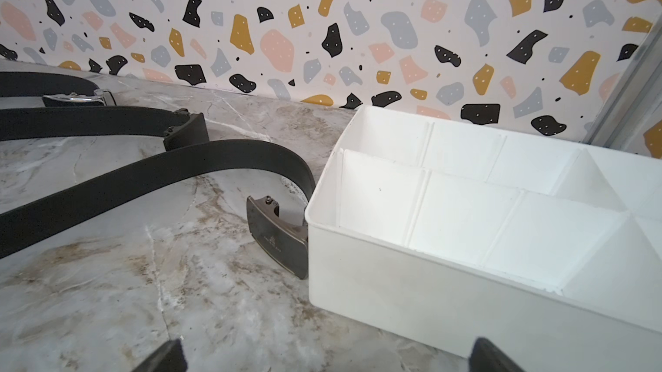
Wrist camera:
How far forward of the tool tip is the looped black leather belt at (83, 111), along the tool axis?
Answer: Approximately 11.3 inches.
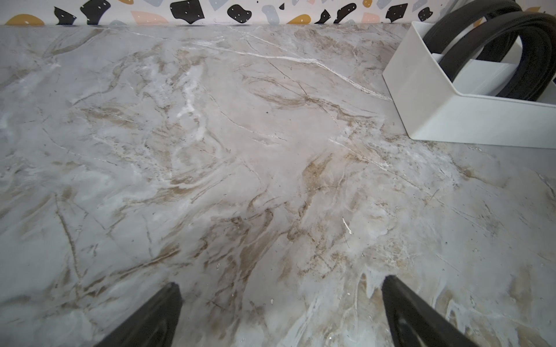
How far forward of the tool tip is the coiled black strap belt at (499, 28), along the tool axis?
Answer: Approximately 8.6 inches.
